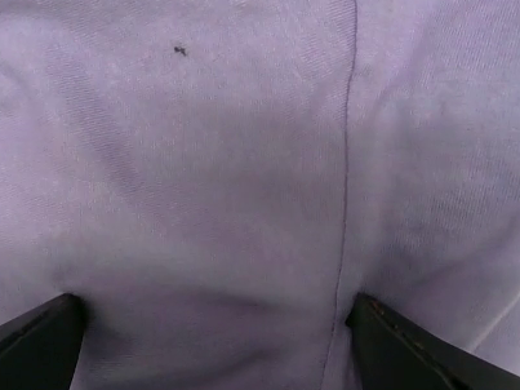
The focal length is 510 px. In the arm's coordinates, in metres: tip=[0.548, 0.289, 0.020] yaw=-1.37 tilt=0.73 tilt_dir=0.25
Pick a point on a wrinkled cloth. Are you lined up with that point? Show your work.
Wrinkled cloth: at (214, 137)
Spot straight below the gripper: (217, 308)
Error right in the image ≈ 0.001 m
Error up in the image ≈ 0.048 m
Image right, in the arm's axes = (cos(yaw), sin(yaw)) = (cos(-1.37), sin(-1.37)) = (0.199, -0.980)
Image up, in the arm's axes = (-sin(yaw), cos(yaw)) = (0.980, 0.199)
Move = error right × image right + error up × image up = 0.001 × (0.199, -0.980) + 0.048 × (0.980, 0.199) = (0.047, 0.009) m
New position = tip + move = (0.548, 0.289) + (0.047, 0.009) = (0.595, 0.298) m
Distance to move = √(0.047² + 0.009²) = 0.048 m
Lined up (within 0.02 m)? 0.048 ≥ 0.02, so no
